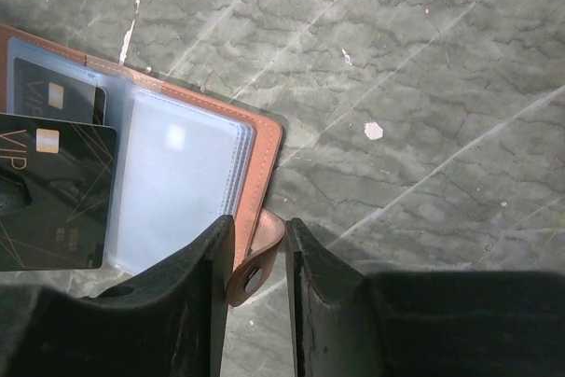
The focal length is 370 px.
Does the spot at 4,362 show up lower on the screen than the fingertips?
Yes
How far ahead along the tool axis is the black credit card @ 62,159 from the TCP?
2.9 cm
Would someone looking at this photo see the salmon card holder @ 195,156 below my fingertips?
No
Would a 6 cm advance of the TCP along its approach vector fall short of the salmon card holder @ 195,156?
No
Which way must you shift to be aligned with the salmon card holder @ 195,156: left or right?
Left
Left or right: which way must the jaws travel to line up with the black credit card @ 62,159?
Left
